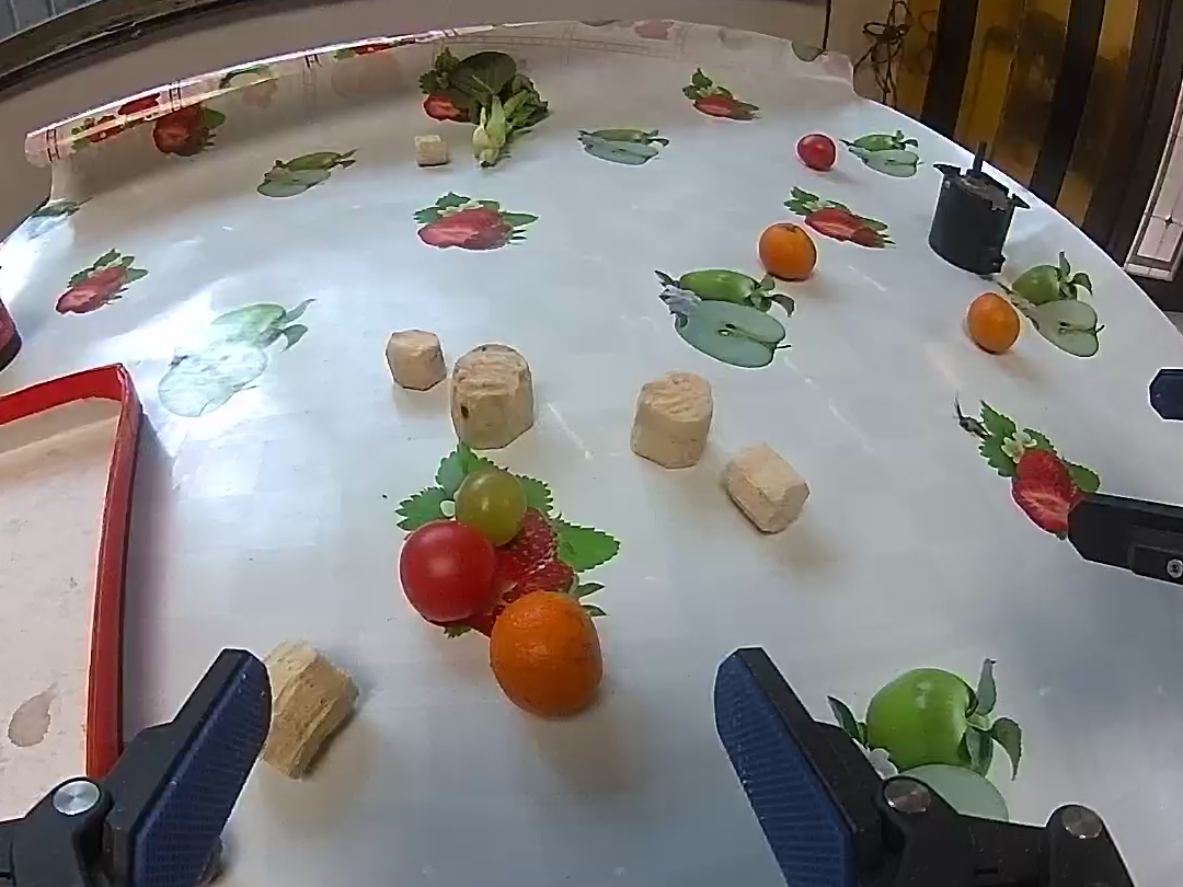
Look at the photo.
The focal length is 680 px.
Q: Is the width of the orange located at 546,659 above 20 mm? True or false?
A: true
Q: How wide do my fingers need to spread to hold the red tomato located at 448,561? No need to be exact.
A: 30 mm or so.
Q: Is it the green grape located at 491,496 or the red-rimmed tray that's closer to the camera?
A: The closer one is the green grape.
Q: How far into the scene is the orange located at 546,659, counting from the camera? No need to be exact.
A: I'd say 179 mm.
